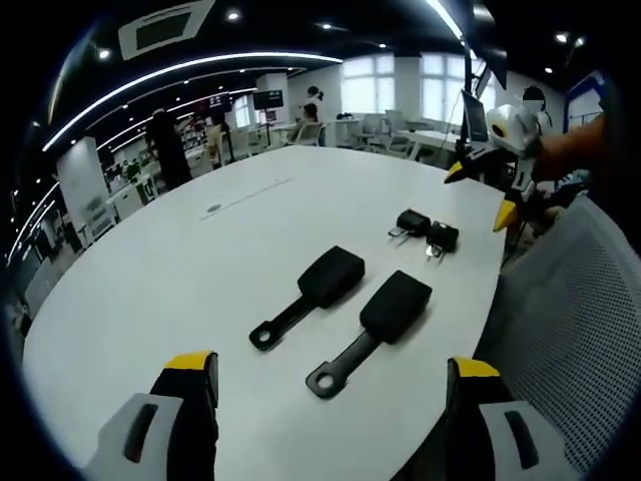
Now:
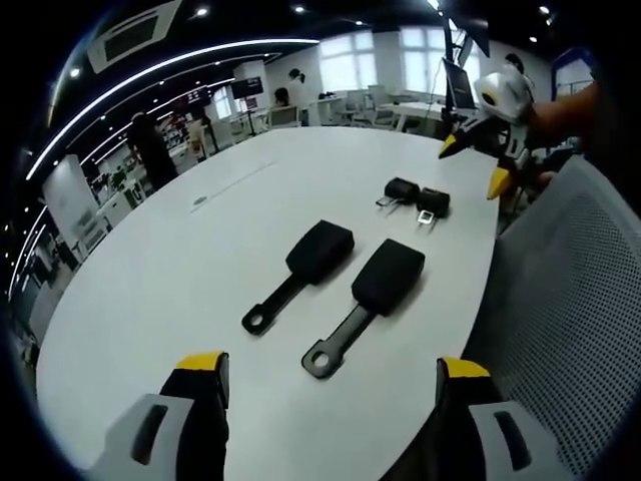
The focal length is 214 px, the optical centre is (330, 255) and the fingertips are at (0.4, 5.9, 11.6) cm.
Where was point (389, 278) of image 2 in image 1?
[397, 309]
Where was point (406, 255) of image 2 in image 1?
[413, 287]
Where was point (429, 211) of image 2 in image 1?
[437, 245]
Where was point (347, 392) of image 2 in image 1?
[348, 413]
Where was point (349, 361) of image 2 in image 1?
[351, 384]
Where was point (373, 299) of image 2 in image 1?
[379, 327]
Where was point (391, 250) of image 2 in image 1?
[400, 281]
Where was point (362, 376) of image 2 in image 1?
[364, 399]
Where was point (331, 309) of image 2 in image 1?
[338, 333]
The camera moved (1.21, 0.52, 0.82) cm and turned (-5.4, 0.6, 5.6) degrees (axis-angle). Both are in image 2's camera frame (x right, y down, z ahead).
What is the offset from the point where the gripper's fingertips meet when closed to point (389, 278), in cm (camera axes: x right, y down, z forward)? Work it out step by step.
Match in image 1: (397, 309)
Lens distortion: small
Without the rotation = (397, 309) rotated by (5.4, -0.6, -5.6) degrees = (397, 281)
Parallax in x = 397 - 389 = 8 px, too small to triangulate
Depth by eye ≈ 19.5 cm
Right of the camera ≈ 5.6 cm
Down from the camera ≈ 2.2 cm
From the fingertips = (right, down, depth) - fingertips = (5.6, 2.2, 19.5) - (0.4, 5.9, 11.6) = (5.2, -3.7, 7.9) cm
Between the fingers? no
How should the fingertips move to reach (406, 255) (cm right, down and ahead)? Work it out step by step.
Match in image 1: (413, 287)
Lens distortion: small
Without the rotation = (413, 287) rotated by (5.4, -0.6, -5.6) degrees = (412, 259)
Parallax in x = 412 - 406 = 6 px, too small to triangulate
Depth by eye ≈ 20.8 cm
Right of the camera ≈ 7.7 cm
Down from the camera ≈ 0.0 cm
From the fingertips = (right, down, depth) - fingertips = (7.7, 0.0, 20.8) - (0.4, 5.9, 11.6) = (7.3, -5.9, 9.2) cm
Between the fingers? no
